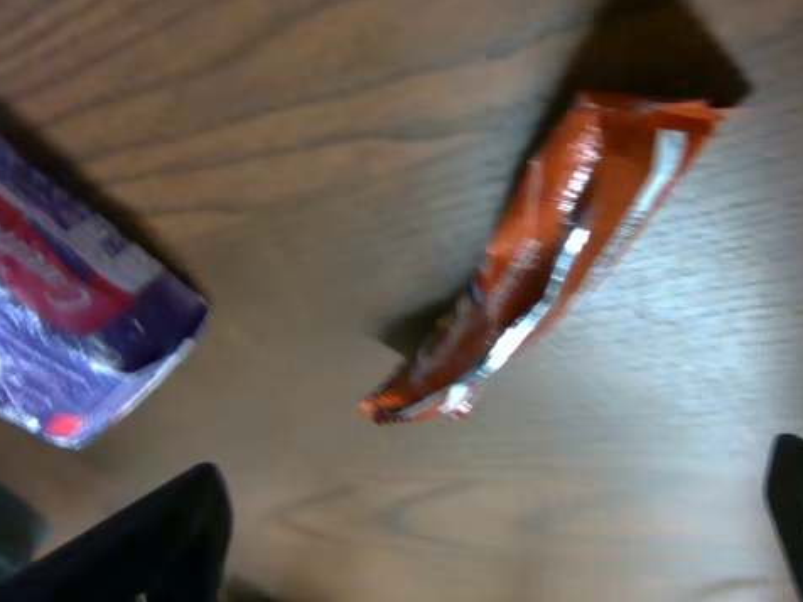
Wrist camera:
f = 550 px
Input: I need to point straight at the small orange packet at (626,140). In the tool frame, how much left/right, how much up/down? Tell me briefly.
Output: Go 0.036 m right and 0.050 m up.
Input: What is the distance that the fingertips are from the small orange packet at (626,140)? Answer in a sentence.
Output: The gap from the gripper tips to the small orange packet at (626,140) is around 0.092 m.
